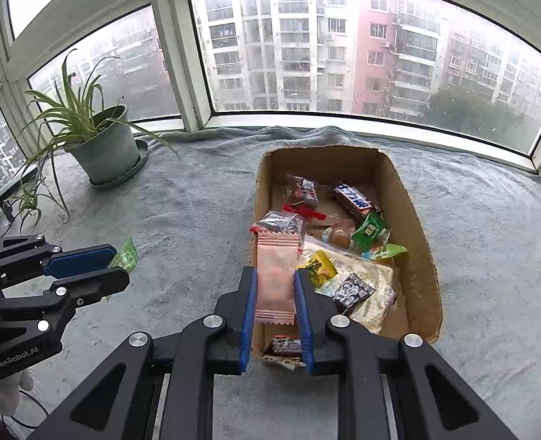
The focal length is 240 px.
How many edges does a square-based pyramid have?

A square-based pyramid has eight edges.

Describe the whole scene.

A table covered with grey cloth stands beside large windows that look out on apartment buildings. An open brown container on it holds various wrapped items, and a potted plant sits near the corner. Black gripper parts reach in from the bottom and the left.

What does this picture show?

Robot grippers work over a table by a window, with one holding a wrapped item above an open container of assorted packets.

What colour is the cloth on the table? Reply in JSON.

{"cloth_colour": "grey"}

How far away does the spot at pixel (362, 307) sit from the point where this was shot? (in inches) Roughly is fine. Write numbers in words.

eight inches

Give me the range from the camera to the potted spider plant located at (100, 141). (in inches) Roughly is fine. Write numbers in words.

thirteen inches

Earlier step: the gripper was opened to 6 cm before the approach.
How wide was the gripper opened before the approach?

The gripper was opened to 6 cm.

